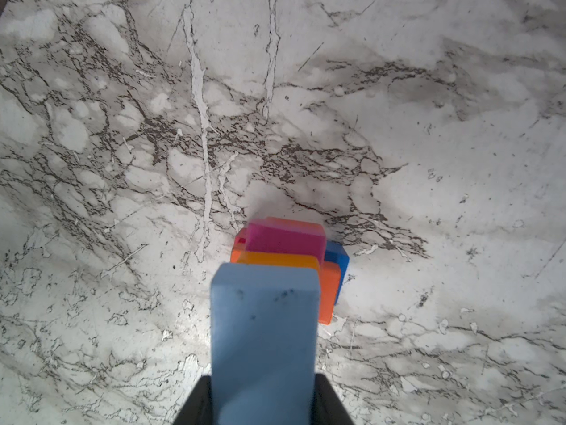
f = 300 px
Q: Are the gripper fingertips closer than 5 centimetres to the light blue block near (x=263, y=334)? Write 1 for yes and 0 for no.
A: 1
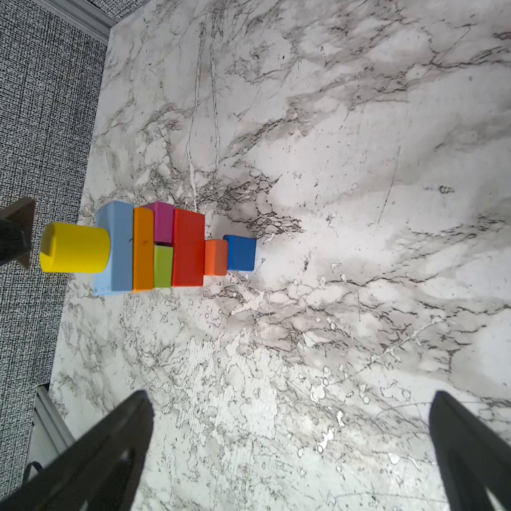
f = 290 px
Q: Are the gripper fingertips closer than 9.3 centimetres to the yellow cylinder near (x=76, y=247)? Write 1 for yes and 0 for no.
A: 0
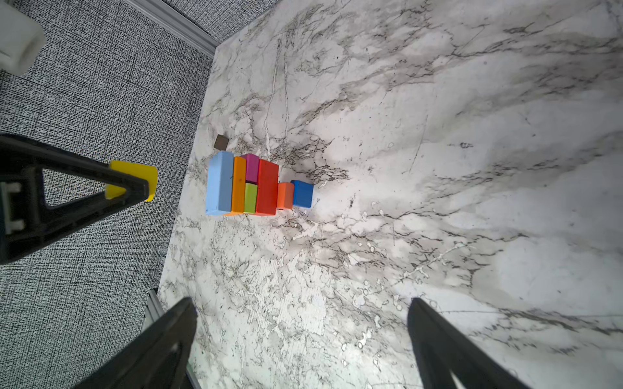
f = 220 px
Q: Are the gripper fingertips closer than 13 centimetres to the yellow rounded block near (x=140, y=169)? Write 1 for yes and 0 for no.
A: 0
